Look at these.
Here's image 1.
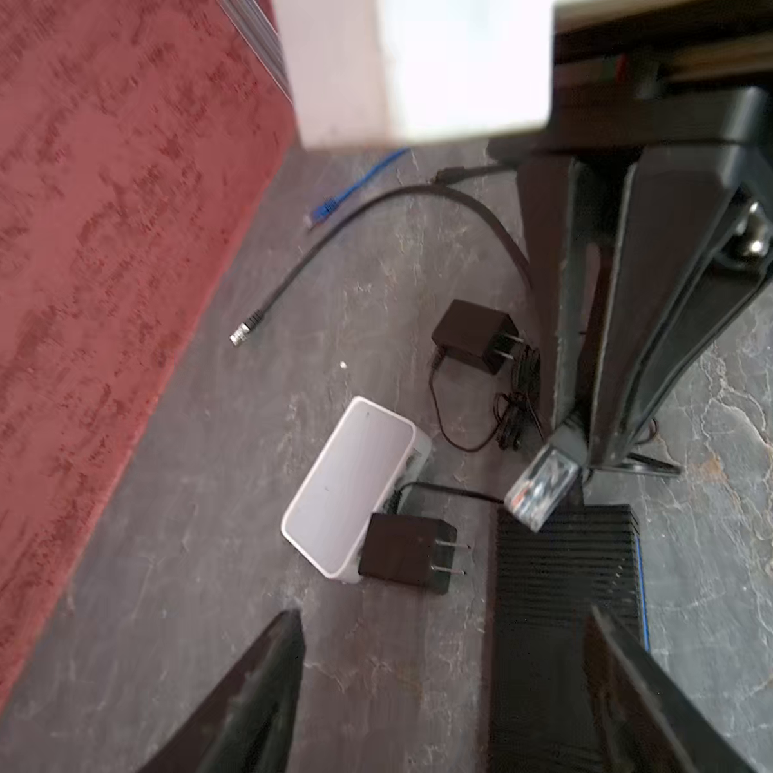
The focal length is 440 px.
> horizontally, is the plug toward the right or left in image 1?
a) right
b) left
a
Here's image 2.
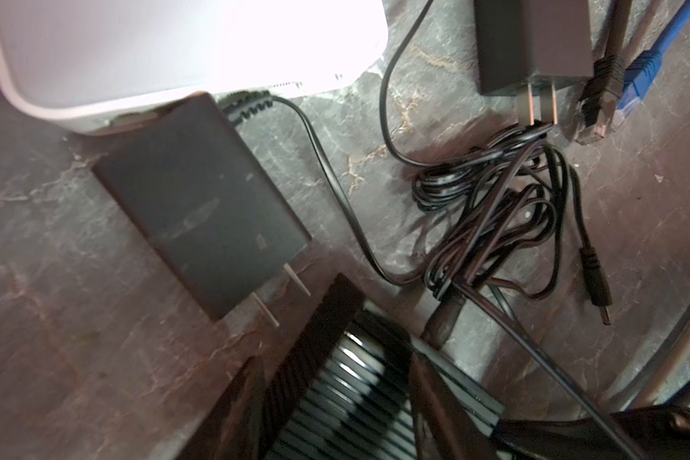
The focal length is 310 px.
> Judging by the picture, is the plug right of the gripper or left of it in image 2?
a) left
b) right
b
